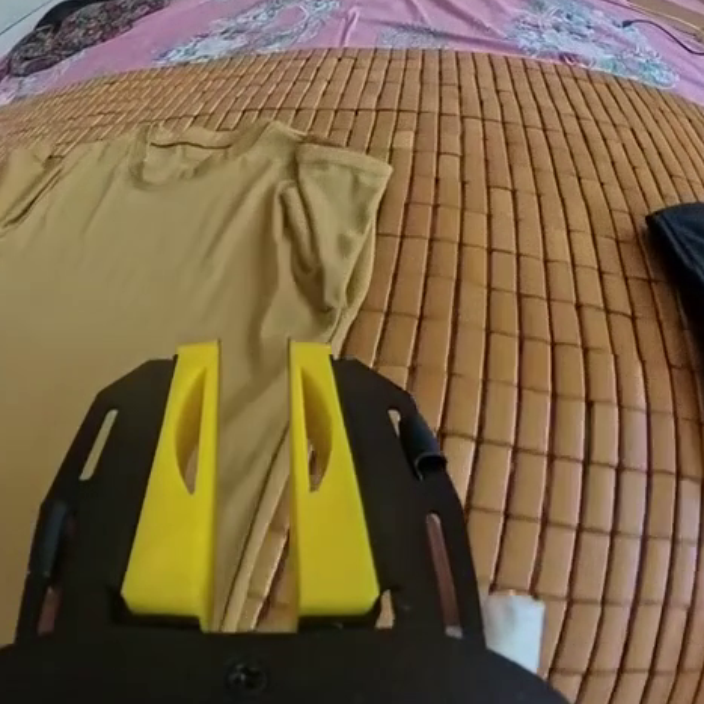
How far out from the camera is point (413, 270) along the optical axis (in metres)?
0.315

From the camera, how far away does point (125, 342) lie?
11.57 inches

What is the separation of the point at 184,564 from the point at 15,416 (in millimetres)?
313

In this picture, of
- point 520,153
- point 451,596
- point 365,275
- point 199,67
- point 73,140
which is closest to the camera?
point 451,596

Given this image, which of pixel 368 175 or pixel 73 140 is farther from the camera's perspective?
pixel 73 140

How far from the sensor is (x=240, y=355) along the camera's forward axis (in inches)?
11.21

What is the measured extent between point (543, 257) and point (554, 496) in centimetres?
18.4

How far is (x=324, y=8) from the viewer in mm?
650

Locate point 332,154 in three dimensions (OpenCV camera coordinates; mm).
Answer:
(-12, -181, 366)

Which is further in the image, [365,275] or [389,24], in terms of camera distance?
[389,24]

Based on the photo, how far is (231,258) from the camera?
0.334 meters

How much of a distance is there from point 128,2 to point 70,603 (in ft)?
4.237

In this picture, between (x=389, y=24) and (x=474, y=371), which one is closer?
(x=474, y=371)

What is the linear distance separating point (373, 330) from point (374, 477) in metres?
0.213

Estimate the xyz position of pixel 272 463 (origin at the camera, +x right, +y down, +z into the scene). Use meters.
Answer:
(-0.046, 0.067, 0.244)

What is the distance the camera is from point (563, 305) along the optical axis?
297 mm

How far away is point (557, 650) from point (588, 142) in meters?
0.451

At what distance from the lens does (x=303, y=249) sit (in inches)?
12.61

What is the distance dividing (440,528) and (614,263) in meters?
0.330

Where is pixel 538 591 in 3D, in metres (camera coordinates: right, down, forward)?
(0.109, 0.129, 0.205)

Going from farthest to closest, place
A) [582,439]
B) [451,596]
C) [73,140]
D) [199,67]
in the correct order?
[199,67] → [73,140] → [582,439] → [451,596]

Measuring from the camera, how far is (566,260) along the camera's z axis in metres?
0.318

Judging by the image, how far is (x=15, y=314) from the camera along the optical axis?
1.031 feet
